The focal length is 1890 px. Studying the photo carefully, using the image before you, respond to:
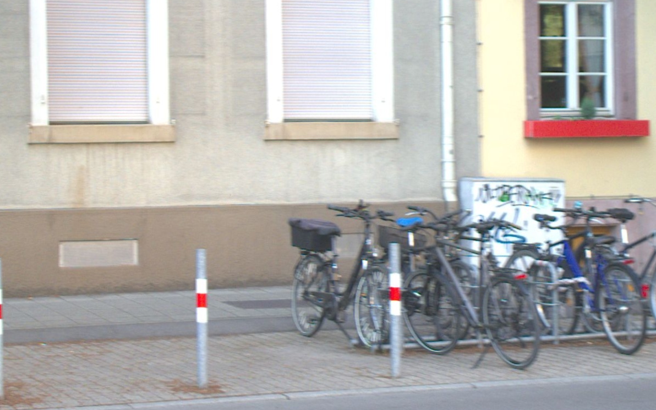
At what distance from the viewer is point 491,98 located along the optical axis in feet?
67.5

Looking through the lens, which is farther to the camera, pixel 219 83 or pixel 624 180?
pixel 624 180

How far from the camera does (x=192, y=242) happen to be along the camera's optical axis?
19.3 m

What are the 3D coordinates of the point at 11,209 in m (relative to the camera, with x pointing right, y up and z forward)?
(-3.15, -0.04, 18.65)

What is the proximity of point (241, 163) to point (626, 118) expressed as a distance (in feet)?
14.6

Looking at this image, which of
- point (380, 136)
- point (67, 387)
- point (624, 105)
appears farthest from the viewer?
point (624, 105)

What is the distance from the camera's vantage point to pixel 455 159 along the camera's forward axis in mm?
20444

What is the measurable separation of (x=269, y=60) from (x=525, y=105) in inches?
119

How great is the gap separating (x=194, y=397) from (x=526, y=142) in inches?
350

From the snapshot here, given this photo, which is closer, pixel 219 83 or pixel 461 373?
pixel 461 373

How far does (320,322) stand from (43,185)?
3.75m

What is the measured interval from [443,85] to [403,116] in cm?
56

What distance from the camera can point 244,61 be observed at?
64.2 ft

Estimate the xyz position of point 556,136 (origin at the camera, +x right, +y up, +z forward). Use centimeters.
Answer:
(250, 75, 2073)

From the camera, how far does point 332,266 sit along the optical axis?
1641 centimetres

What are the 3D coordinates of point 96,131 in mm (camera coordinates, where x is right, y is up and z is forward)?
(-2336, 737, 18963)

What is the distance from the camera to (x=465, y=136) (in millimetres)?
20408

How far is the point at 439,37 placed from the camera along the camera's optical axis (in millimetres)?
20359

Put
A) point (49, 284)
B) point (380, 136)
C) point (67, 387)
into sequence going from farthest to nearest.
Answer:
point (380, 136), point (49, 284), point (67, 387)

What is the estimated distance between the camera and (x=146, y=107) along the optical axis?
19.4 metres

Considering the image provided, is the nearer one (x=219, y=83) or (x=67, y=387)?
(x=67, y=387)

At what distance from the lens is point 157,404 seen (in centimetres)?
1244

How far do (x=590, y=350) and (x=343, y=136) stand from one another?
542 centimetres
